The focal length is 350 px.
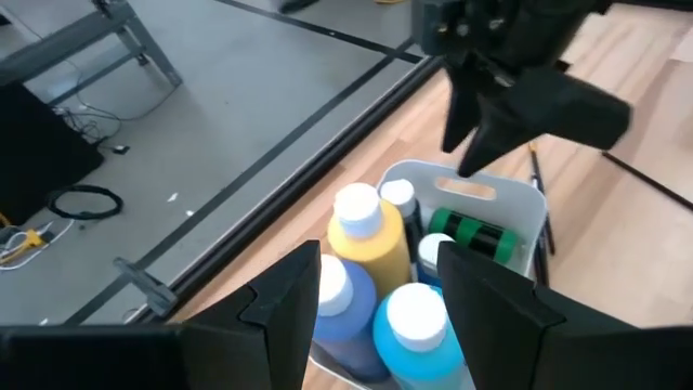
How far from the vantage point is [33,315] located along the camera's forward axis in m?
1.48

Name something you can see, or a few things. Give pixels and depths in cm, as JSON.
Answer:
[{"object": "light-blue bottle", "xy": [417, 329], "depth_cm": 16.5}, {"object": "yellow bottle", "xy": [368, 244], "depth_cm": 21.4}]

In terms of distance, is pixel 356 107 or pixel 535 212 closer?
pixel 535 212

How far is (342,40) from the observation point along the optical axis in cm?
233.1

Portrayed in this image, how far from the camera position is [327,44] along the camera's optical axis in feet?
7.68

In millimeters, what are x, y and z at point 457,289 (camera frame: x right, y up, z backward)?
(28, -23, -90)

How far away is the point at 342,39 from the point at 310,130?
0.88 m

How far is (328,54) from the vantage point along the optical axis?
226.4 cm

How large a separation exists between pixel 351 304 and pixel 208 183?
5.642 ft

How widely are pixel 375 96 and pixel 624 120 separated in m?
1.78

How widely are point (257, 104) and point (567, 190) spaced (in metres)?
1.97

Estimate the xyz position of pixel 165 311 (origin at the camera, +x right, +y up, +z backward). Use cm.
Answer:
(-18.8, -11.5, -35.4)

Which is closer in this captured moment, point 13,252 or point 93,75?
point 13,252

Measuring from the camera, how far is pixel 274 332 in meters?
0.06

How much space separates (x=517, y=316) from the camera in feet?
0.21

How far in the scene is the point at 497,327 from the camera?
71 mm

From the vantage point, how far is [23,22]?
2617 millimetres
